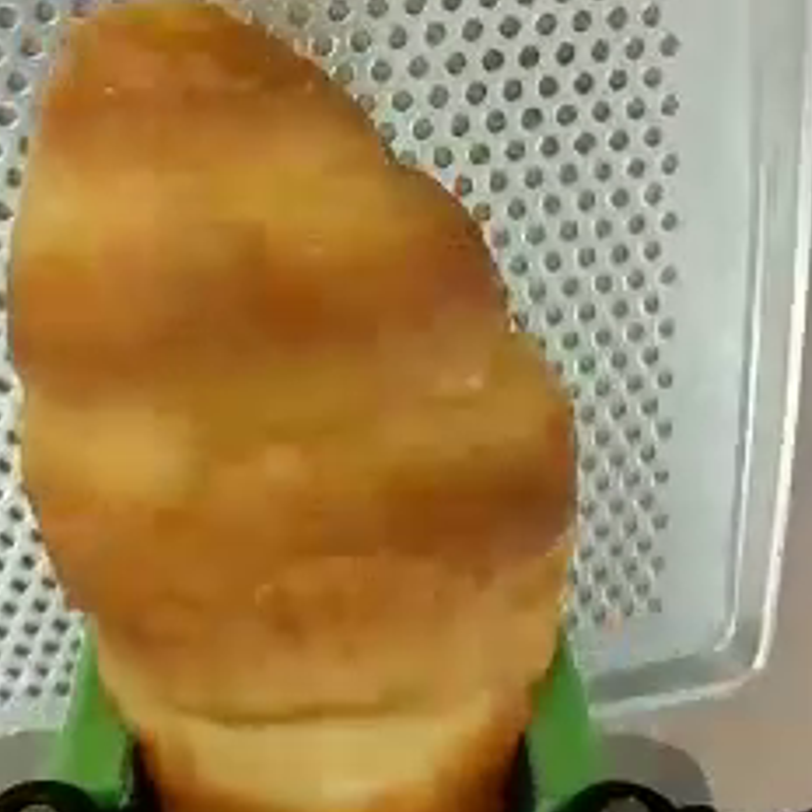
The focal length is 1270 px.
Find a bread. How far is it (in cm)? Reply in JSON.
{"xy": [295, 432], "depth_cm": 10.4}
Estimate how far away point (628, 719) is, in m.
0.348
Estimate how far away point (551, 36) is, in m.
0.266
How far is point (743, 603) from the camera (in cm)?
32.9
